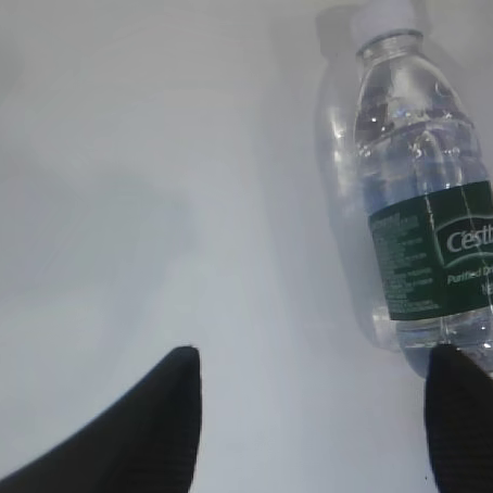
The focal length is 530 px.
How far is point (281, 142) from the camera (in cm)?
29.0
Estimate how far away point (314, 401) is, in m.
0.286
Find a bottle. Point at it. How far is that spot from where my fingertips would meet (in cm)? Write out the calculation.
Where the fingertips would meet: at (313, 383), depth ~ 12.0 cm
Bottle: at (434, 222), depth ~ 23.1 cm
Forward = object depth - fingertip depth = 23.1 - 12.0 = 11.1 cm
Right of the fingertips ~ 5.5 cm
Down from the fingertips ~ -4.1 cm
Total distance = sqrt(forward**2 + right**2 + down**2) = sqrt(11.1**2 + 5.5**2 + (-4.1)**2) = 13.0 cm
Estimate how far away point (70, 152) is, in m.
0.290
